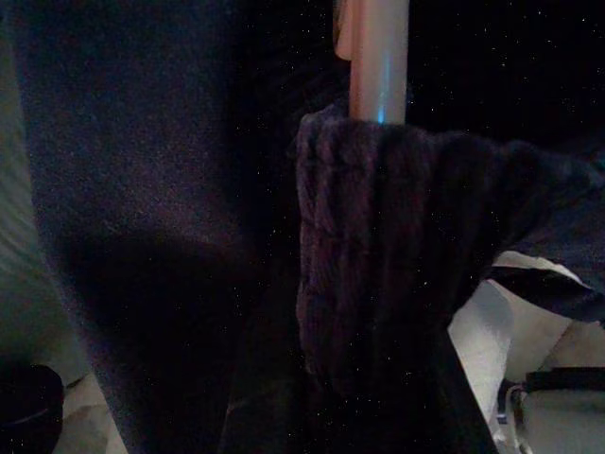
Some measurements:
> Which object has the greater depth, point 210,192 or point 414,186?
point 210,192
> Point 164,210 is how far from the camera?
around 8.0 cm
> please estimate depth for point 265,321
around 7.1 cm
